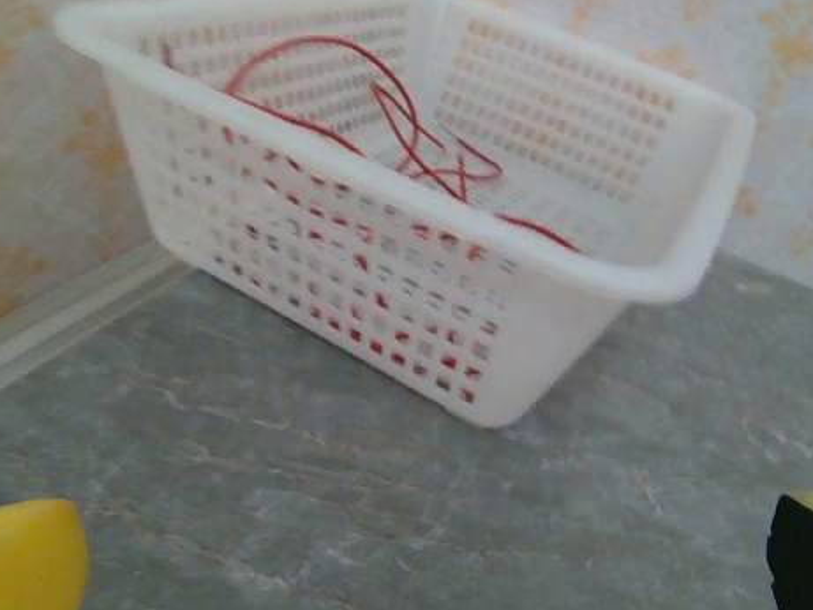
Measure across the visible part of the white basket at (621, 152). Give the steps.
Actual span ~ 23.0 cm
Edges: (70, 45), (686, 295)
Span in the image = sqrt((686 - 70)**2 + (295 - 45)**2) = 665 px
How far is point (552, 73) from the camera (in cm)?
50.6
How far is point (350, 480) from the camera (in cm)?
24.7
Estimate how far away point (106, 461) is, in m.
0.23
